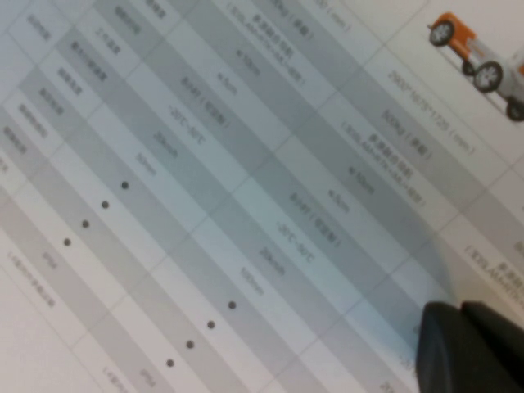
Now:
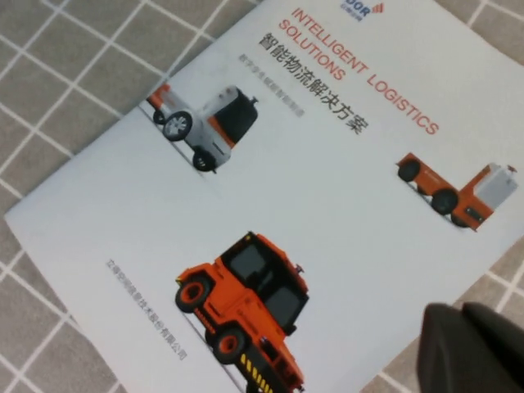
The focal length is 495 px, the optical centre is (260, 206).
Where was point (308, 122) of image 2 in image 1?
out of view
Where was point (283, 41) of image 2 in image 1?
out of view
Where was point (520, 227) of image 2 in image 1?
out of view
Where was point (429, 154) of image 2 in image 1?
out of view
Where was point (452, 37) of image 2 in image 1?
out of view
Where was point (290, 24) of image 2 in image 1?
out of view
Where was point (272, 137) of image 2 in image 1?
out of view
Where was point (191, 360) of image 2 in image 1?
out of view
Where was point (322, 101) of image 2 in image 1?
out of view
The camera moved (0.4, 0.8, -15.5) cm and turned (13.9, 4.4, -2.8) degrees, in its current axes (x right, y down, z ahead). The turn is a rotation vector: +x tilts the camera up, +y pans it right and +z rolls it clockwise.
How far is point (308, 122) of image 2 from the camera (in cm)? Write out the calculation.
In image 1: out of view, so can't triangulate
Depth by eye ≈ 30.1 cm
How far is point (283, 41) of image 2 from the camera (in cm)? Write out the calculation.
In image 1: out of view, so can't triangulate
Depth by eye ≈ 32.0 cm
